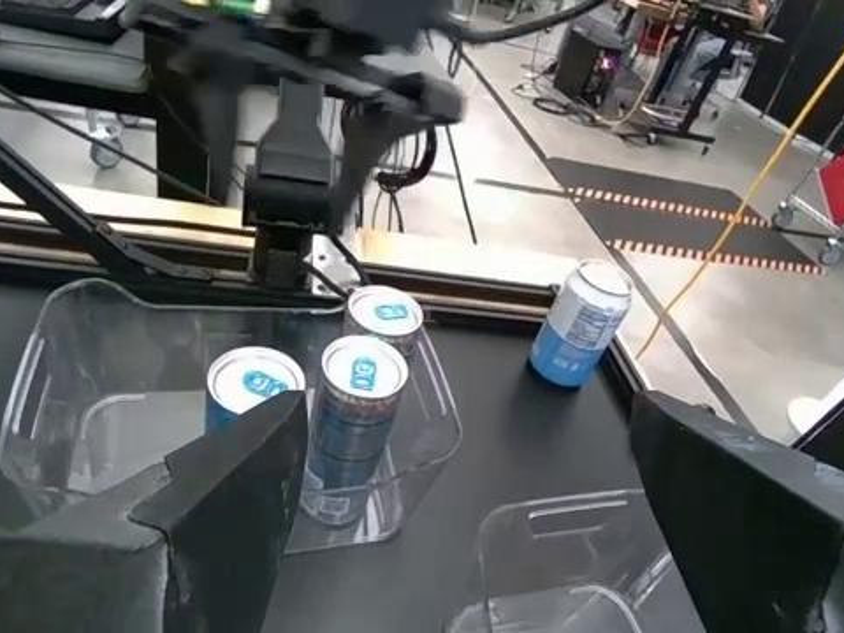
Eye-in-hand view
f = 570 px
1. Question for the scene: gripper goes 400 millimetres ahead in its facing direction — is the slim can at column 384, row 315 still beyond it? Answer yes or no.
No.
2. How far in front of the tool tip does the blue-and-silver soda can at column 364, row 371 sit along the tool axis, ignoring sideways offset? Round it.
Approximately 8 inches.
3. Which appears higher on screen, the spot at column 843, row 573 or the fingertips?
The fingertips are higher in the picture.
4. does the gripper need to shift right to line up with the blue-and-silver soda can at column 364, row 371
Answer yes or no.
No.
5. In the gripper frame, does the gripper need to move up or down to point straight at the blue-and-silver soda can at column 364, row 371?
Down.
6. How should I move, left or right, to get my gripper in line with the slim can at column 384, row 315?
Left.
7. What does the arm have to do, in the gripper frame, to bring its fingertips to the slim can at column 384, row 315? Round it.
1 inch left, then 3 inches down, then 10 inches forward.
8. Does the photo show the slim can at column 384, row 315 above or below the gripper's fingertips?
In the photo, the slim can at column 384, row 315 is above the gripper's fingertips.
